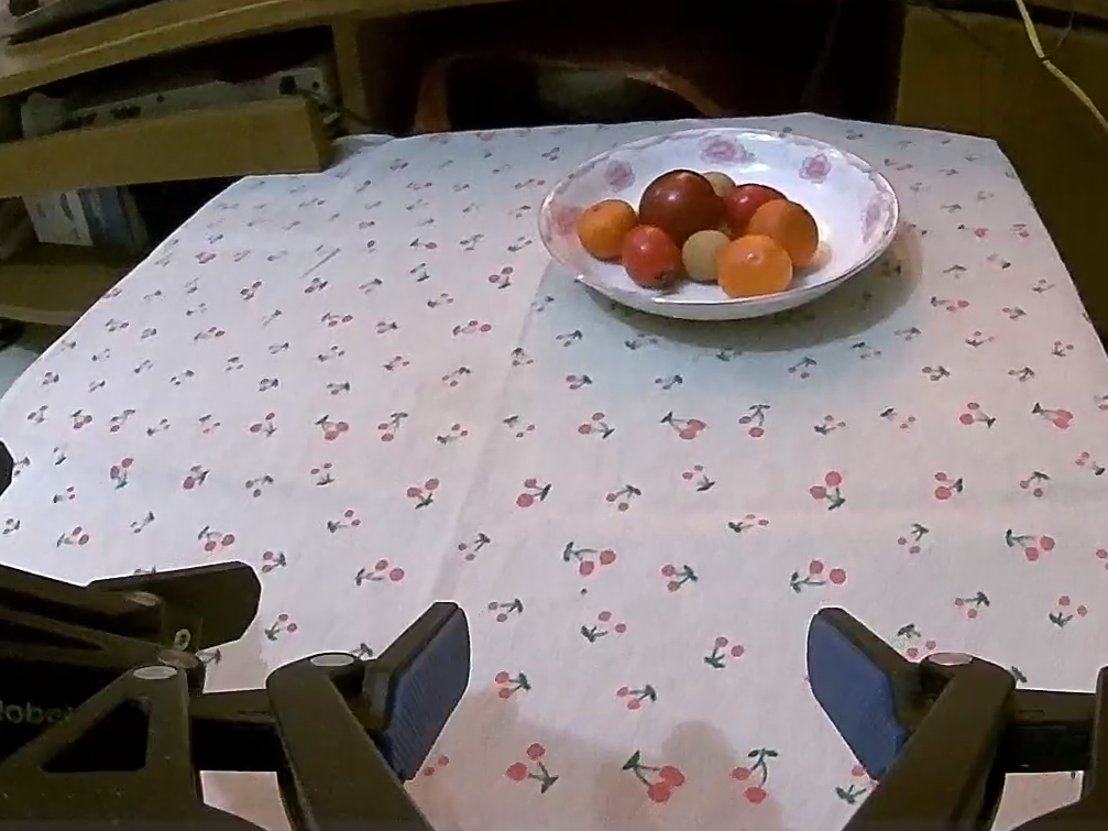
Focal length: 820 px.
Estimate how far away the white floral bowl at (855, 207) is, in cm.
40.8
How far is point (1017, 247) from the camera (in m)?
0.41
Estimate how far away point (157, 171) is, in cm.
58.2
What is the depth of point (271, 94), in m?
0.56
